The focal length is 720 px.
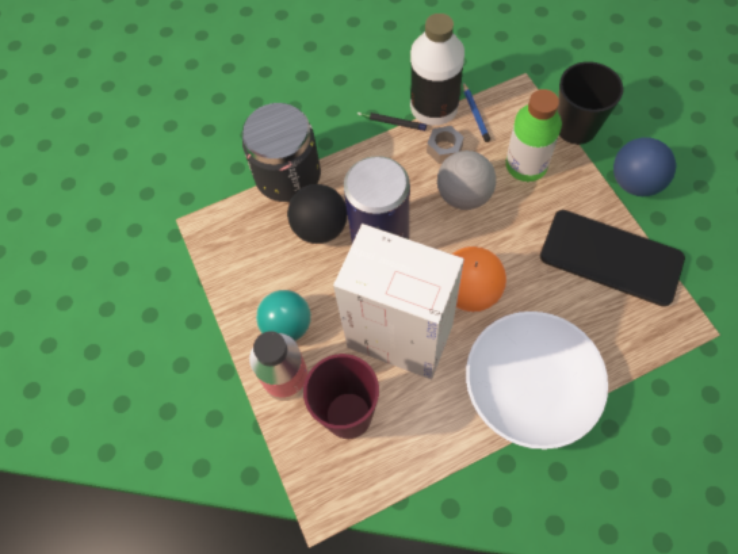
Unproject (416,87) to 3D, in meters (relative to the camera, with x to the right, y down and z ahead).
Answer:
(0.055, -0.221, 0.829)

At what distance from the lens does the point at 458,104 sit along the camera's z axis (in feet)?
2.858

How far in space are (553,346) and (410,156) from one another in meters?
0.282

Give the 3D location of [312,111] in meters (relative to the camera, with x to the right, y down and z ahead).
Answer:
(-0.071, -0.208, 0.896)

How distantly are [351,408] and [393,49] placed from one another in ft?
1.563

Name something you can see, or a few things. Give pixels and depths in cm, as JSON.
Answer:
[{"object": "bowl", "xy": [536, 379], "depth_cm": 73.9}, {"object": "cup", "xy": [591, 94], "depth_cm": 84.3}, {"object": "jar", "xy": [280, 151], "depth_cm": 75.9}, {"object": "ball", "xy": [466, 180], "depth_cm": 77.2}]

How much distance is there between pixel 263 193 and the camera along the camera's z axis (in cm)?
83.6

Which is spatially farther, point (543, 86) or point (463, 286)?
point (543, 86)

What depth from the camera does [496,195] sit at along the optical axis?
834 mm

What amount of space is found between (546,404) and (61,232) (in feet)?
1.897

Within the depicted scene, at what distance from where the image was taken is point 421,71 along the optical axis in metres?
0.795

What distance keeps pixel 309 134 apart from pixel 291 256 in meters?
0.139

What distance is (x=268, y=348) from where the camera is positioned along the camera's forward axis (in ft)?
2.171

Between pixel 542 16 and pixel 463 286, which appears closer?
pixel 463 286

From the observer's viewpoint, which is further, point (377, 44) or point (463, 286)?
point (377, 44)

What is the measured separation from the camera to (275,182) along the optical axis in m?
0.796

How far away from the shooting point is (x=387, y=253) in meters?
0.622

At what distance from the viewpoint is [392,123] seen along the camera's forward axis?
0.876 m
